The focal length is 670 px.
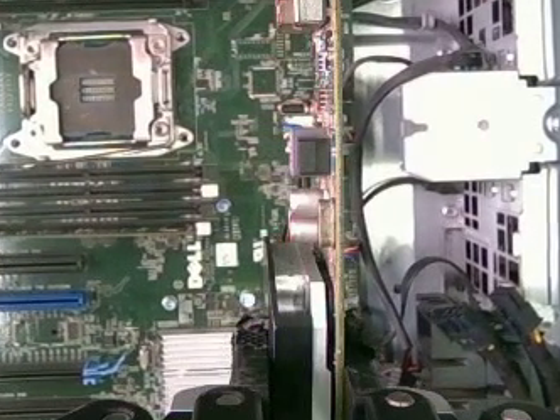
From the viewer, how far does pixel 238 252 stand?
378 millimetres

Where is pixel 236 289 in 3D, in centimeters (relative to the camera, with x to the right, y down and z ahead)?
(-2.4, 4.4, 38.0)

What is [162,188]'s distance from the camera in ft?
1.21

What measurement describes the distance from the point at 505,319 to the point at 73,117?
24.4 centimetres

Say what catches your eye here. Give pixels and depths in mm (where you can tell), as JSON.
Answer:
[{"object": "gpu", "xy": [321, 226]}, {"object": "motherboard", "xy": [125, 245], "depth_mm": 375}, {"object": "processor socket", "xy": [98, 90], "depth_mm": 362}]

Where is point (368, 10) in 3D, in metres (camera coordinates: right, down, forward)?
(0.052, -0.118, 0.384)

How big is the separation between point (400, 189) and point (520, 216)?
0.10 m

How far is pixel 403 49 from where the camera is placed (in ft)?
1.26

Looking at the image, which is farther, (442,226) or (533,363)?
(442,226)

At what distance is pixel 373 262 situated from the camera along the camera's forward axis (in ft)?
1.22

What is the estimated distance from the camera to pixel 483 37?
339mm

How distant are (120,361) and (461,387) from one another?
0.18 m

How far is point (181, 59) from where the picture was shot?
1.199ft

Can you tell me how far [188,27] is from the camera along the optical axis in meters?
0.36

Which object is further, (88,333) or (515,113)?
(88,333)

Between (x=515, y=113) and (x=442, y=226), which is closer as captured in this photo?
(x=515, y=113)

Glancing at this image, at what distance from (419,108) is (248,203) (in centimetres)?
12.1

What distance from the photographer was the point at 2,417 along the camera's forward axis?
0.38m
